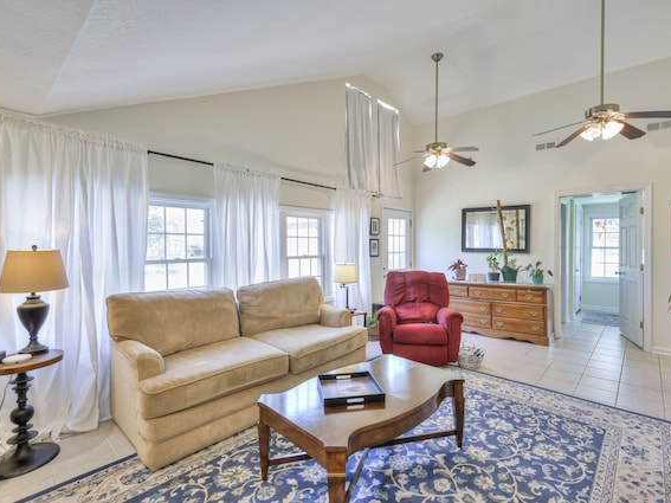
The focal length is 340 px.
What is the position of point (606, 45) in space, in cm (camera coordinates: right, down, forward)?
(325, -247, 395)

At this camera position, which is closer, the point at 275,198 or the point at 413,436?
the point at 413,436

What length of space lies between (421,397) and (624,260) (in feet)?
15.9

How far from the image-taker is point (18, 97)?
2.17m

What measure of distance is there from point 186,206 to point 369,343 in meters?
2.90

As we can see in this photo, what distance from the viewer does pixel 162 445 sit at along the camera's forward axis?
2.11 m

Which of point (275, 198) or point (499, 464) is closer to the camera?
point (499, 464)

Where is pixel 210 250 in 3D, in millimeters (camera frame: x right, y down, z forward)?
(-1325, -12, 3613)

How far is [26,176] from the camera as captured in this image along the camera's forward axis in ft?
8.02

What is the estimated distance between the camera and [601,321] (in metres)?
5.85

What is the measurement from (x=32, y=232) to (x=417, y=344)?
3.48 metres

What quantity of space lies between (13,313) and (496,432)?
11.5ft

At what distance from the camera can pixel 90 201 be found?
8.94ft

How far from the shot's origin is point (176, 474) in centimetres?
207

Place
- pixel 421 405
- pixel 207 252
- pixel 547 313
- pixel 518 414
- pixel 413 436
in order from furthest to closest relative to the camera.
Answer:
pixel 547 313, pixel 207 252, pixel 518 414, pixel 413 436, pixel 421 405

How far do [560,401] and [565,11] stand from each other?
403 centimetres

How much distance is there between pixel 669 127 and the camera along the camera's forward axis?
3941mm

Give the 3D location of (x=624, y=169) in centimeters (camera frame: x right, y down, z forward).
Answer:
(376, -106, 428)

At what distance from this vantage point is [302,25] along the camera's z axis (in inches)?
93.4

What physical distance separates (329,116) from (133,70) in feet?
9.92

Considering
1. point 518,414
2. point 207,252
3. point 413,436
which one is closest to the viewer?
point 413,436

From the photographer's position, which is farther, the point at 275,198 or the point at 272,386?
the point at 275,198

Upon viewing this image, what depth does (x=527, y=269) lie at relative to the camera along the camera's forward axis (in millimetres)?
5061
